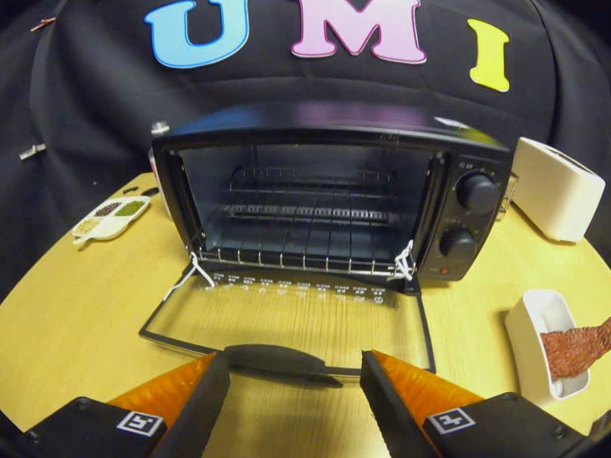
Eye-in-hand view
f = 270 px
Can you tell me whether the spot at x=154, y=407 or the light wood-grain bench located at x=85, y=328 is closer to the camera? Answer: the spot at x=154, y=407
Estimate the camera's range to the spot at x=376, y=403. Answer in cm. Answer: It's 9.9 centimeters away.
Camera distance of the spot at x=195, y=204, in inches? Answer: 10.8 inches or so.
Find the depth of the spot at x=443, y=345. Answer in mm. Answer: Around 225 millimeters.
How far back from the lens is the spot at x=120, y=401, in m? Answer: Its depth is about 0.068 meters.
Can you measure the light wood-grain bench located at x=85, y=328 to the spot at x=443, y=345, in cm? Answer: Around 42.3 centimeters.
